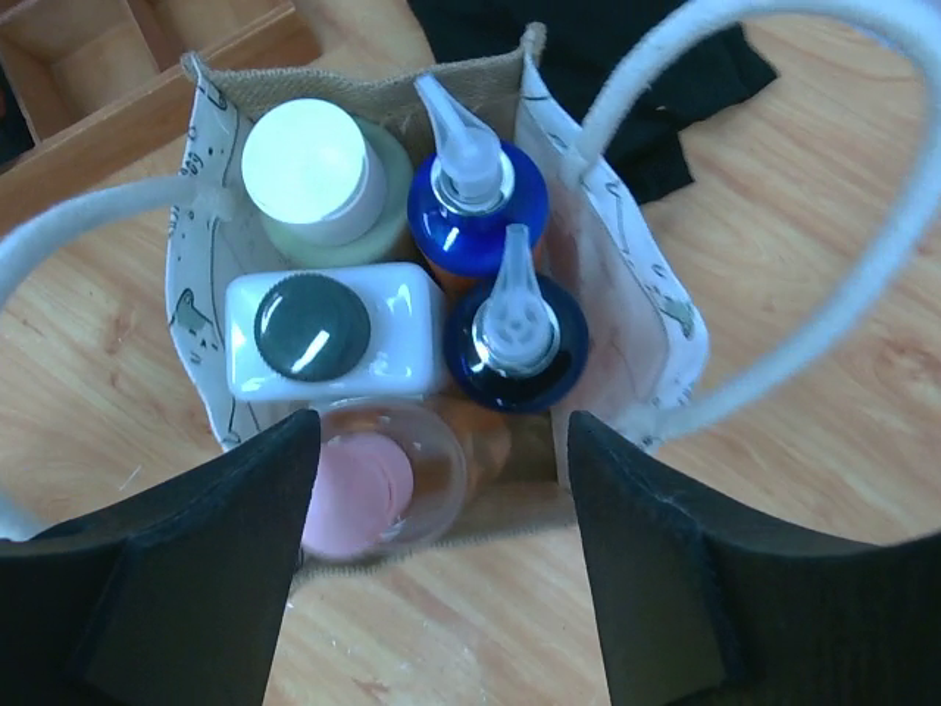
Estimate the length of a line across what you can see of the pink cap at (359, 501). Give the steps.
Actual span ≈ 3.7 cm
Endpoints: (347, 558), (375, 433)
Span in pixels = √((375 − 347)² + (558 − 433)²) = 128 px
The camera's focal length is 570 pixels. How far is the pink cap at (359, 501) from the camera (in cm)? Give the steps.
Depth = focal length × actual span ÷ span in pixels = 570 × 3.7 ÷ 128 = 16.5 cm
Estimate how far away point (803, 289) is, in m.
0.339
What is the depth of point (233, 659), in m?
0.097
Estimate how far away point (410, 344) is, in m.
0.194
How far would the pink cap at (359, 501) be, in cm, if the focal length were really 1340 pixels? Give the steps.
Depth = focal length × actual span ÷ span in pixels = 1340 × 3.7 ÷ 128 = 38.7 cm
